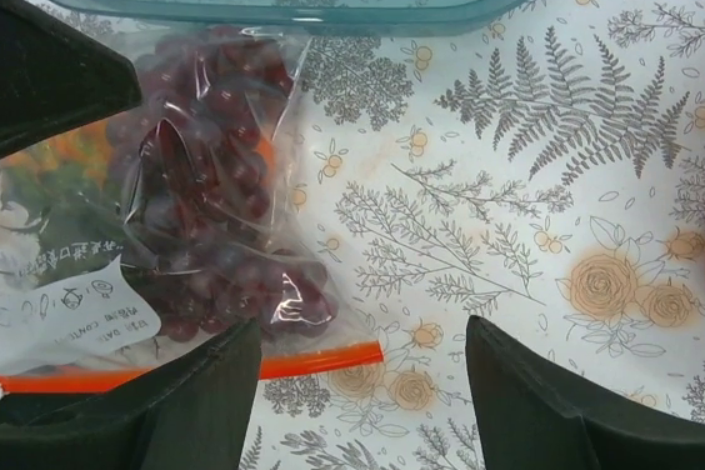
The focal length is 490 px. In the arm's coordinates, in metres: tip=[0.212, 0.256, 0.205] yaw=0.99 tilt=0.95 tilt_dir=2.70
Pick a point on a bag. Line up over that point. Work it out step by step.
Bag: pixel (134, 235)
Where the gripper would land: (421, 312)
Gap right in the picture ≈ -0.134 m
Gap up in the picture ≈ 0.041 m
Picture right, in the arm's axes = (cos(yaw), sin(yaw)) = (cos(0.99), sin(0.99)) = (0.549, 0.836)
Picture up, in the arm's axes = (-sin(yaw), cos(yaw)) = (-0.836, 0.549)
Move = gap right · picture right + gap up · picture up = -0.134 · (0.549, 0.836) + 0.041 · (-0.836, 0.549) = (-0.108, -0.090) m
Goal = tip + move = (0.212, 0.256) + (-0.108, -0.090) = (0.104, 0.166) m
Distance to move = √((-0.108)² + (-0.090)²) = 0.141 m
Already lined up (within 0.02 m)? 0.141 ≥ 0.02, so no
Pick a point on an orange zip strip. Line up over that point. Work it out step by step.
Orange zip strip: pixel (73, 380)
Where the gripper would land: (421, 312)
Gap right in the picture ≈ -0.209 m
Gap up in the picture ≈ -0.041 m
Picture right, in the arm's axes = (cos(yaw), sin(yaw)) = (cos(0.99), sin(0.99)) = (0.549, 0.836)
Picture up, in the arm's axes = (-sin(yaw), cos(yaw)) = (-0.836, 0.549)
Move = gap right · picture right + gap up · picture up = -0.209 · (0.549, 0.836) + (-0.041) · (-0.836, 0.549) = (-0.080, -0.197) m
Goal = tip + move = (0.212, 0.256) + (-0.080, -0.197) = (0.132, 0.059) m
Distance to move = √((-0.080)² + (-0.197)²) = 0.213 m
Already lined up (within 0.02 m)? 0.213 ≥ 0.02, so no
